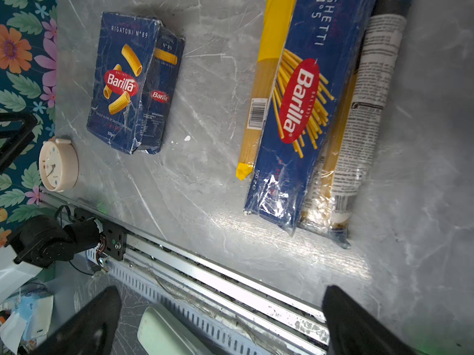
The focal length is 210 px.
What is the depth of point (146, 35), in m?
0.323
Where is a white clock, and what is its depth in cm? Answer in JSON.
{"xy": [58, 158], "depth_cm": 54.1}
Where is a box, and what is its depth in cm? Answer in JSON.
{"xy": [140, 49], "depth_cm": 33.3}
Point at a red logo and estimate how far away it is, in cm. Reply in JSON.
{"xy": [300, 95], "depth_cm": 21.9}
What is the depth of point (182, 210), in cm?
38.5
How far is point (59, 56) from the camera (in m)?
0.568
